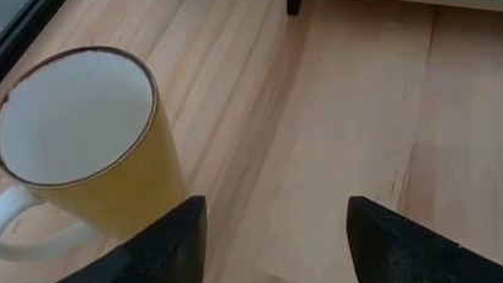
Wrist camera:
(1) In a y-up frame laid over the photo, is the y component of the offset vector from the yellow mug at pixel (81, 143) toward the handle at pixel (16, 199) negative or positive? Format: JSON
Solution: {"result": "negative"}
(2) If the photo were rotated a quarter turn counterclockwise, would the yellow mug at pixel (81, 143) end up nearer the bottom or top? Format: JSON
Solution: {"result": "bottom"}
(3) If the yellow mug at pixel (81, 143) slid sideways at a constant speed, which way, right or left, would get it out of the photo sooner? Format: JSON
Solution: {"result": "left"}
(4) If objects in the photo were listed from top to bottom, which of the handle at pixel (16, 199) or the yellow mug at pixel (81, 143) would come earlier? Format: JSON
Solution: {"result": "the yellow mug"}
